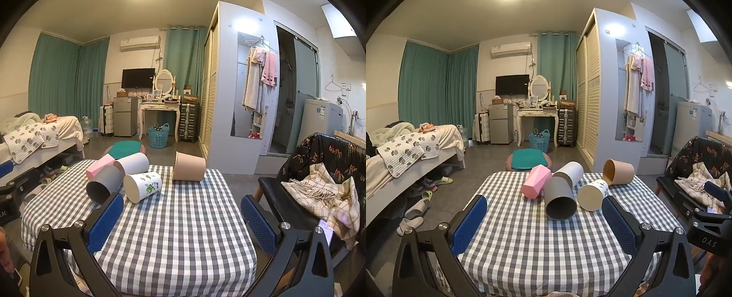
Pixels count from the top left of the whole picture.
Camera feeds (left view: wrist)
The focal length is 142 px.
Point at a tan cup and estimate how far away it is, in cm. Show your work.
Pixel: (189, 167)
Edges: (173, 166), (204, 172)
Size in the image = sqrt((204 - 173)**2 + (172 - 166)**2) = 32 px
True size ~ 9.1 cm
Depth = focal length * true size / size in the image = 142 * 9.1 / 32 = 40.4 cm
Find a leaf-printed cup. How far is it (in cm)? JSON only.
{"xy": [142, 186], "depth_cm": 30.2}
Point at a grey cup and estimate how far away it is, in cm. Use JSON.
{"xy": [104, 183], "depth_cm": 27.4}
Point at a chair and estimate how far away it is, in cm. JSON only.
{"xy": [280, 198], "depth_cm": 43.2}
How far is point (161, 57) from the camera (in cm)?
243.1
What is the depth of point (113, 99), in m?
2.76
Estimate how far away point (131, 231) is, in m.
0.23
